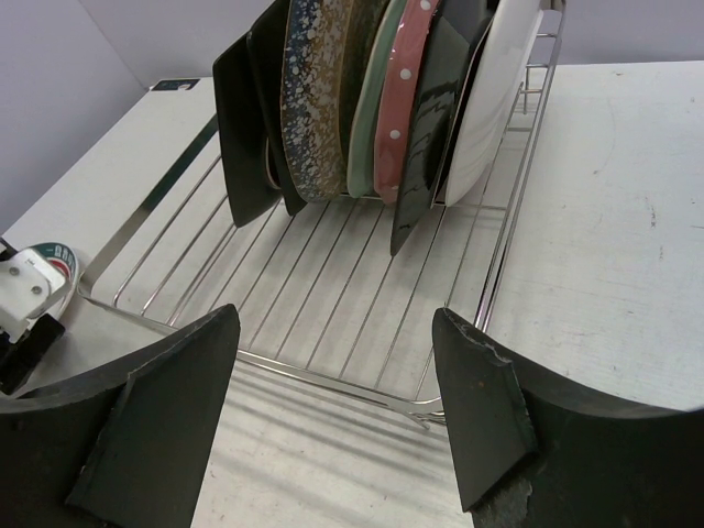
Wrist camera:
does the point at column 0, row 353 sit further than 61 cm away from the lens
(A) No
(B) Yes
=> (A)
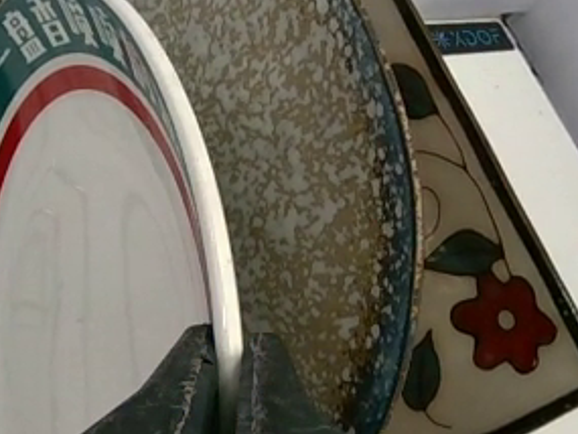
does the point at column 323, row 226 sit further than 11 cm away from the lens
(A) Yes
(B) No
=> (A)
